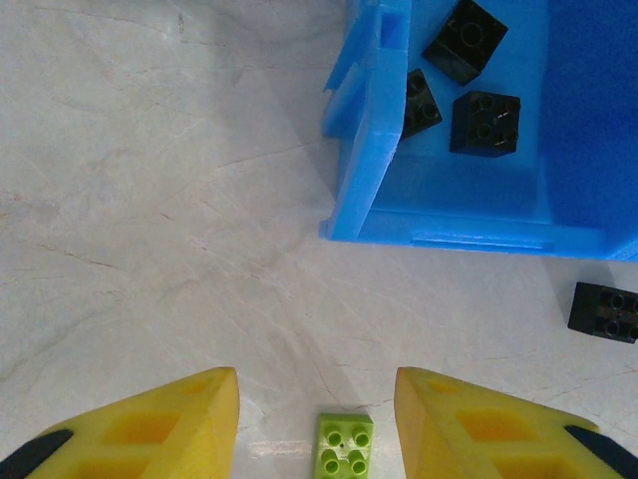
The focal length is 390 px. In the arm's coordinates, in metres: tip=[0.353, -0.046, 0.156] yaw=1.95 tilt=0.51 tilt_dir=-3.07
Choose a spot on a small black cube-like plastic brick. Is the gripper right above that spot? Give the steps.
Small black cube-like plastic brick: at (462, 49)
Spot straight below the gripper: (276, 308)
Offset right in the picture ~ 0.103 m
Offset up in the picture ~ 0.144 m
Picture right, in the arm's axes = (cos(yaw), sin(yaw)) = (cos(1.95), sin(1.95)) = (-0.370, 0.929)
Picture up, in the arm's axes = (-sin(yaw), cos(yaw)) = (-0.929, -0.370)
Move = offset right * picture right + offset up * picture up = 0.103 * (-0.370, 0.929) + 0.144 * (-0.929, -0.370) = (-0.172, 0.042) m
Goal = tip + move = (0.353, -0.046) + (-0.172, 0.042) = (0.181, -0.004) m
Length of the move = sqrt((-0.172)**2 + 0.042**2) = 0.177 m
Lined up (within 0.02 m)? 0.177 >= 0.02, so no
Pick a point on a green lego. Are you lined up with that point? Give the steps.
Green lego: at (344, 434)
Spot straight below the gripper: (276, 308)
Offset right in the picture ~ 0.038 m
Offset up in the picture ~ -0.072 m
Picture right, in the arm's axes = (cos(yaw), sin(yaw)) = (cos(1.95), sin(1.95)) = (-0.370, 0.929)
Picture up, in the arm's axes = (-sin(yaw), cos(yaw)) = (-0.929, -0.370)
Move = offset right * picture right + offset up * picture up = 0.038 * (-0.370, 0.929) + (-0.072) * (-0.929, -0.370) = (0.053, 0.062) m
Goal = tip + move = (0.353, -0.046) + (0.053, 0.062) = (0.406, 0.016) m
Length of the move = sqrt(0.053**2 + 0.062**2) = 0.082 m
Lined up (within 0.02 m)? 0.082 >= 0.02, so no
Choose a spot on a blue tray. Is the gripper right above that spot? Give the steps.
Blue tray: at (559, 197)
Spot straight below the gripper: (276, 308)
Offset right in the picture ~ 0.162 m
Offset up in the picture ~ 0.063 m
Picture right, in the arm's axes = (cos(yaw), sin(yaw)) = (cos(1.95), sin(1.95)) = (-0.370, 0.929)
Picture up, in the arm's axes = (-sin(yaw), cos(yaw)) = (-0.929, -0.370)
Move = offset right * picture right + offset up * picture up = 0.162 * (-0.370, 0.929) + 0.063 * (-0.929, -0.370) = (-0.118, 0.127) m
Goal = tip + move = (0.353, -0.046) + (-0.118, 0.127) = (0.235, 0.081) m
Length of the move = sqrt((-0.118)**2 + 0.127**2) = 0.173 m
Lined up (within 0.02 m)? 0.173 >= 0.02, so no
